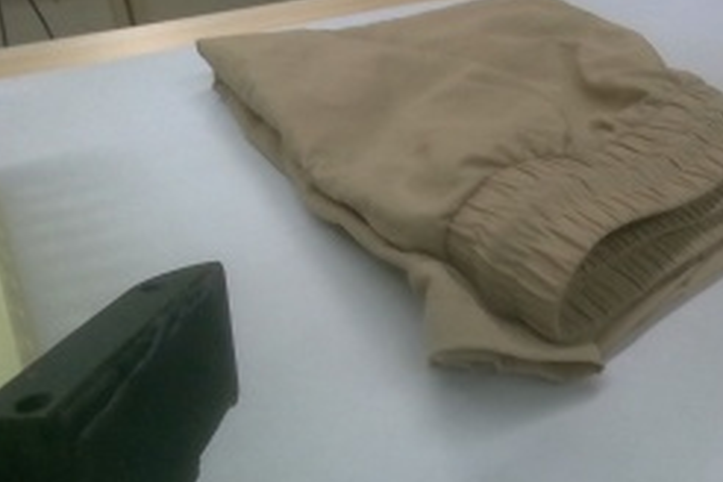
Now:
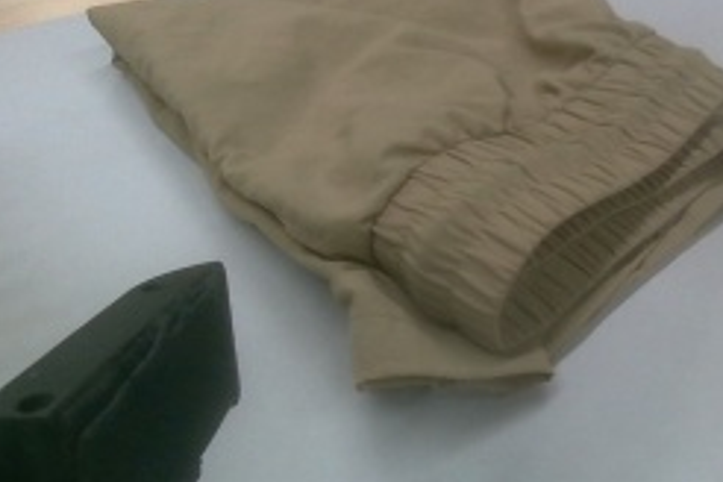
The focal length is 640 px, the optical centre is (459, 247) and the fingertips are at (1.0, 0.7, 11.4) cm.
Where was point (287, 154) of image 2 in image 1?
[371, 164]
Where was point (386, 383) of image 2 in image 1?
[456, 355]
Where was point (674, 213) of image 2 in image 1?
[718, 239]
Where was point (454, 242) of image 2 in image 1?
[522, 238]
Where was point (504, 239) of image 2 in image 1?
[566, 236]
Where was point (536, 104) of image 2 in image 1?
[593, 136]
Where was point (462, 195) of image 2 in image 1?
[530, 200]
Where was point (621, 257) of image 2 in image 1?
[668, 272]
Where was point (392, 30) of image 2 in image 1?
[463, 69]
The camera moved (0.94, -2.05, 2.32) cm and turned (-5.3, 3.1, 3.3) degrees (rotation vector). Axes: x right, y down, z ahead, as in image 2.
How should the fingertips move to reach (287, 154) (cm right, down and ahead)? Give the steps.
In image 1: (371, 164)
Lens distortion: small
With the camera's turn undone = (371, 164) rotated by (5.3, -3.1, -3.3) degrees = (327, 108)
Disparity in y = 108 - 154 = -46 px
Pixels from centre = 108 - 247 = -139 px
Depth = (focal length * move down - pixels from centre * move ahead) / disparity = (640 * (-2.05) - (-139) * 2.32) / (-46) = (-1312 - (-322.48)) / (-46) = -989.52 / (-46) = 21.5 cm
Right of the camera = (x - centre x) * depth / focal length = (287 - 459) * 21.5 / 640 = -5.8 cm
Down from the camera = (y - centre y) * depth / focal length = (154 - 247) * 21.5 / 640 = -3.1 cm
Offset = (right, down, depth) - fingertips = (-5.8, -3.1, 21.5) - (1.0, 0.7, 11.4) = (-6.8, -3.8, 10.1) cm
Between the fingers? no
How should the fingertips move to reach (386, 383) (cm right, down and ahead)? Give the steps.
In image 1: (456, 355)
Lens distortion: small
With the camera's turn undone = (456, 355) rotated by (5.3, -3.1, -3.3) degrees = (426, 296)
Disparity in y = 296 - 383 = -87 px
Pixels from centre = 296 - 247 = 49 px
Depth = (focal length * move down - pixels from centre * move ahead) / disparity = (640 * (-2.05) - 49 * 2.32) / (-87) = (-1312 - 113.68) / (-87) = -1425.68 / (-87) = 16.4 cm
Right of the camera = (x - centre x) * depth / focal length = (386 - 459) * 16.4 / 640 = -1.9 cm
Down from the camera = (y - centre y) * depth / focal length = (383 - 247) * 16.4 / 640 = 3.5 cm
Offset = (right, down, depth) - fingertips = (-1.9, 3.5, 16.4) - (1.0, 0.7, 11.4) = (-2.9, 2.8, 5.0) cm
Between the fingers? no
